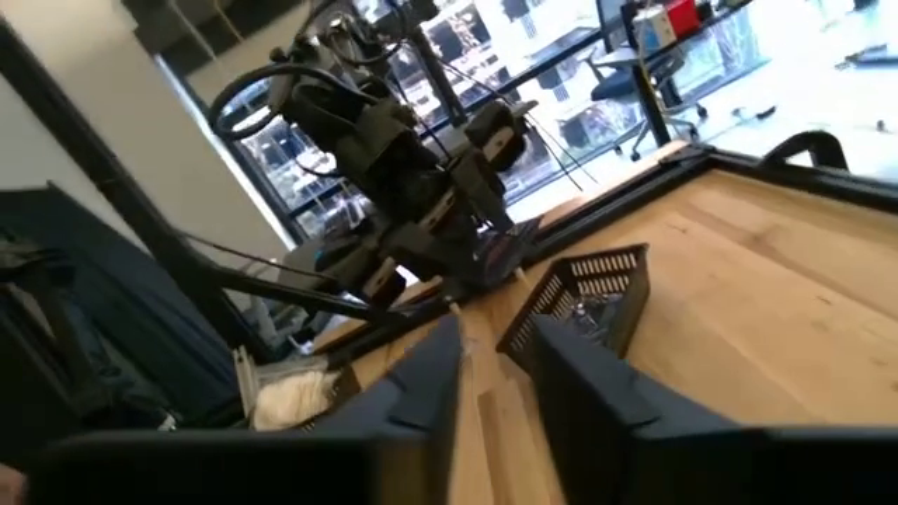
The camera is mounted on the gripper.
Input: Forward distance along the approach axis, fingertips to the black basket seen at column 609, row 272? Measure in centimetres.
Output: 35.4
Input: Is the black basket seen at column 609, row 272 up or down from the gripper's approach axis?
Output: down
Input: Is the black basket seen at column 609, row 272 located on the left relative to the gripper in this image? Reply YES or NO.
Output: NO.
